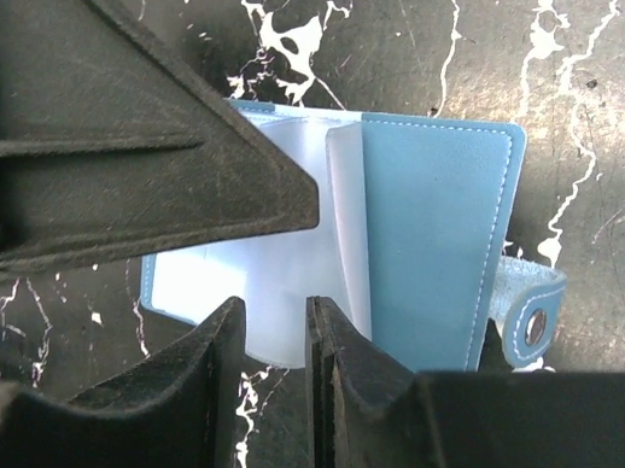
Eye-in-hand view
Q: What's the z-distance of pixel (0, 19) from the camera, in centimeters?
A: 9 centimeters.
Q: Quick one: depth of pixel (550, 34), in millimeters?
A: 161 millimeters.
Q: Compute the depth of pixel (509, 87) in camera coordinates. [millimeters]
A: 167 millimeters.
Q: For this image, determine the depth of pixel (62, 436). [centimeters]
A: 3 centimeters.
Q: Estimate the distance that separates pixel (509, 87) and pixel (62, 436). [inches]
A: 7 inches.
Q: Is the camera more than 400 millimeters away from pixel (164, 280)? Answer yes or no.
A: No.
